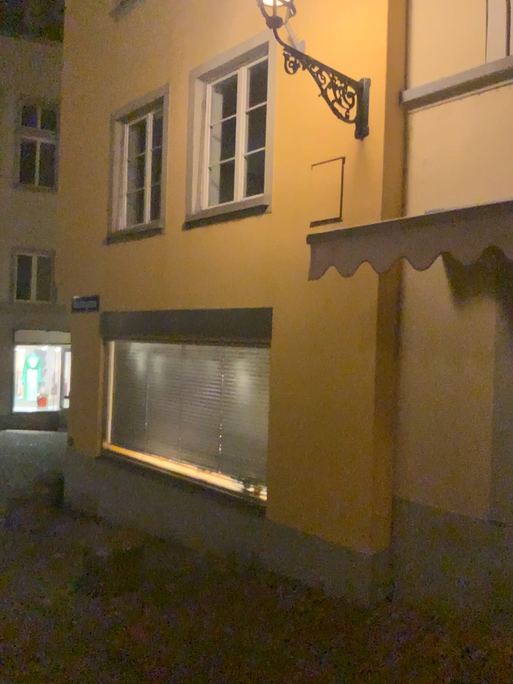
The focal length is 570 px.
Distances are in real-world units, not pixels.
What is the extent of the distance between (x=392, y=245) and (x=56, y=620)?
11.4 feet

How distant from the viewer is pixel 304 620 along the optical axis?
402 centimetres

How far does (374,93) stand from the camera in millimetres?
4383

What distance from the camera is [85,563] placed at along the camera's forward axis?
15.1 feet

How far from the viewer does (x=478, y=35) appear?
4.01 metres

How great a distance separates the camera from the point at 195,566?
4867mm

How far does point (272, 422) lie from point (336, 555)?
1185mm

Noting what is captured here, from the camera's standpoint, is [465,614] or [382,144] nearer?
[465,614]

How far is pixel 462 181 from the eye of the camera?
4027mm

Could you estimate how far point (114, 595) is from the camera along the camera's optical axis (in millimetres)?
4438

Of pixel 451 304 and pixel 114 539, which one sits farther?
pixel 114 539

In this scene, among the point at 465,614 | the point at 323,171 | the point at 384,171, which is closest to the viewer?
the point at 465,614

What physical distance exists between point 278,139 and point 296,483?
9.58ft

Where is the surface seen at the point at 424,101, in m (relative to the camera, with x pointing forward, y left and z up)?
(4.20, -1.24, 1.70)

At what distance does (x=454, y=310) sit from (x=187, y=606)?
2906mm

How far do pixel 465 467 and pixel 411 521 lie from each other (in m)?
0.60

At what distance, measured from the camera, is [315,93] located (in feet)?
15.3

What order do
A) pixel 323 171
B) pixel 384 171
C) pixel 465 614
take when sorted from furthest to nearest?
pixel 323 171 > pixel 384 171 > pixel 465 614

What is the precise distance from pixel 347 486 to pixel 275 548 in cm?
101

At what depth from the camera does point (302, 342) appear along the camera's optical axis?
476 cm

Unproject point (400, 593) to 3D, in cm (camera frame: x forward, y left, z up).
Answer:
(423, -107, -190)

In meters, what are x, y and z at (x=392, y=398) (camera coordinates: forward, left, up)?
(4.31, -1.03, -0.48)

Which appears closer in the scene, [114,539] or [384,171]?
[384,171]
